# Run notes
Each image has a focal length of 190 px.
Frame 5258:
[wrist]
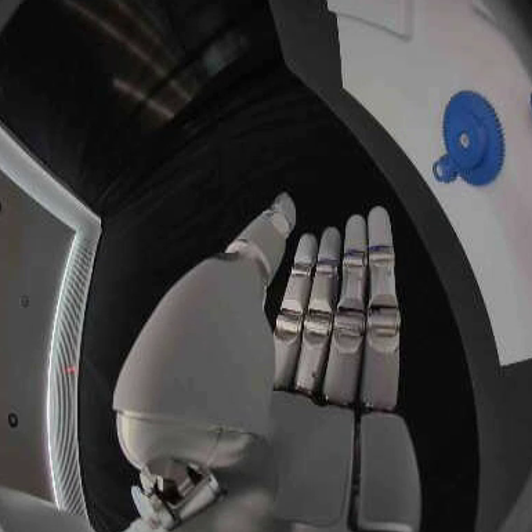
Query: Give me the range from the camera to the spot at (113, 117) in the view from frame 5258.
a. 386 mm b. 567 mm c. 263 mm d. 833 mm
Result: d.
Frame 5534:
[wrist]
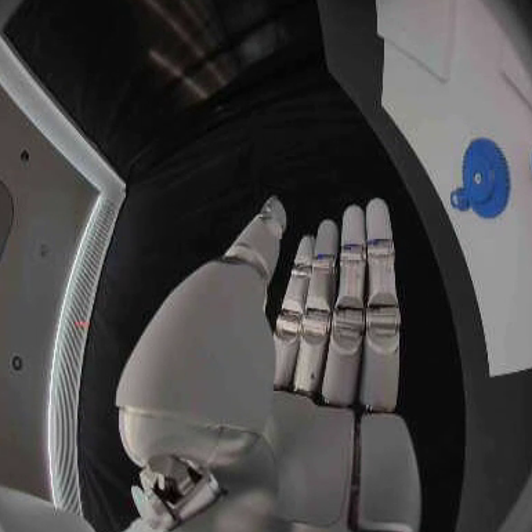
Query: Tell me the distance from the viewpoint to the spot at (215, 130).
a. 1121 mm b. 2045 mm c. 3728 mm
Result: a.
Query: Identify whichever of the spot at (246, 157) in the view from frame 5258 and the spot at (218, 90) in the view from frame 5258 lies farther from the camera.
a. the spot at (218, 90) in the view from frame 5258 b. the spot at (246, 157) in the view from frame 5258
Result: a.
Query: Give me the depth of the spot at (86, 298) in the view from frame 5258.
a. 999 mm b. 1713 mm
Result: a.
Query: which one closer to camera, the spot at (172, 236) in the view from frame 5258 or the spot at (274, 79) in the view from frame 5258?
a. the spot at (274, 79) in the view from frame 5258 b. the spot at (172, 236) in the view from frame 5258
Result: b.
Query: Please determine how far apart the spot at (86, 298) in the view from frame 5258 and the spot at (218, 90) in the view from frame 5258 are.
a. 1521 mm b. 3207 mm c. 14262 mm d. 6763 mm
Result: a.
